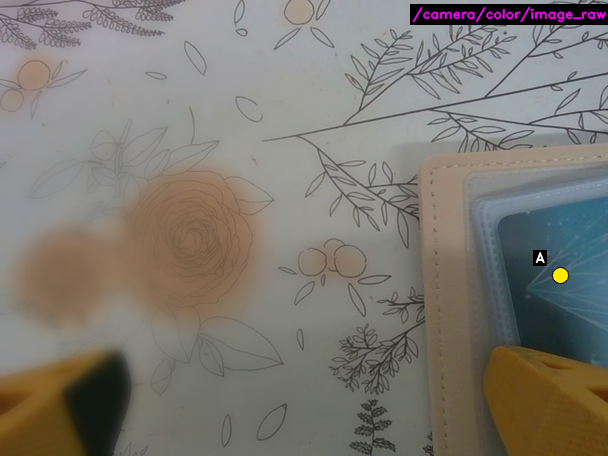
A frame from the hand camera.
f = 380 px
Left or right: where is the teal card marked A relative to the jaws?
Going by the photo, right.
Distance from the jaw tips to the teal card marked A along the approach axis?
That'd be 0.9 centimetres.
